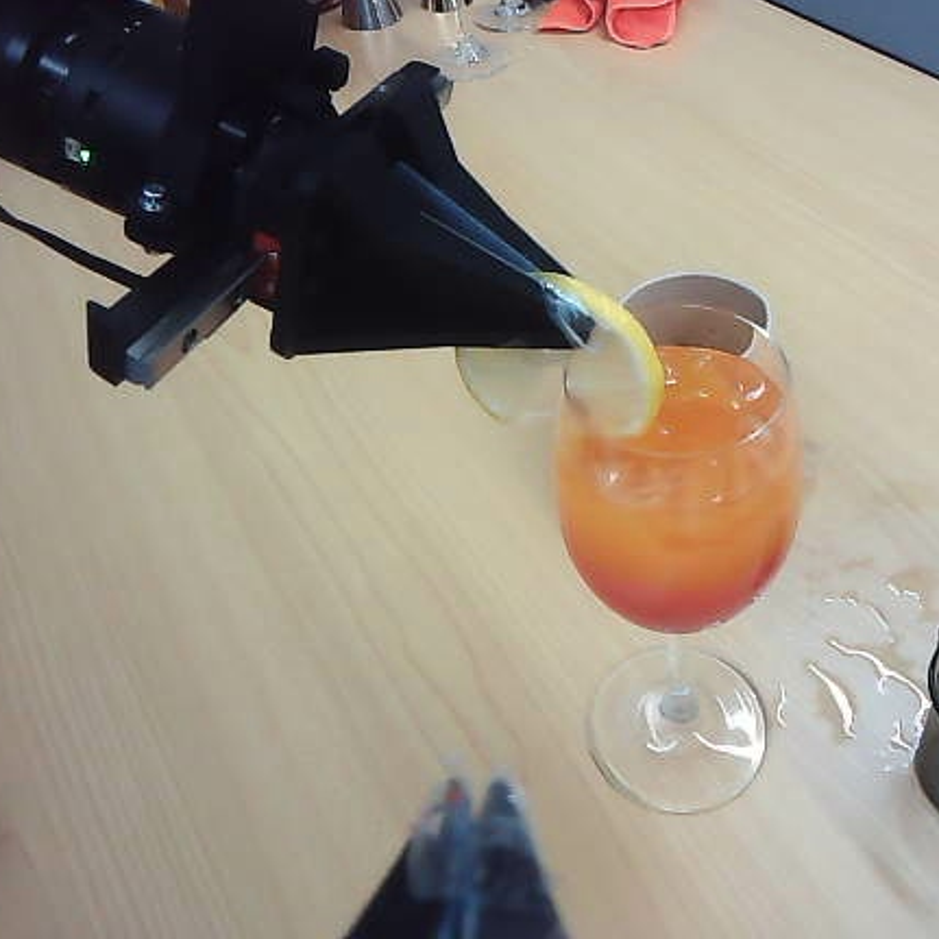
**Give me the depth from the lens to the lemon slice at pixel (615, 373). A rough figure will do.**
28 centimetres.

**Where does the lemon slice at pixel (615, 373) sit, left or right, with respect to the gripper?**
Right.

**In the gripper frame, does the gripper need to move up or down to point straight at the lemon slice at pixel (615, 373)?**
Down.

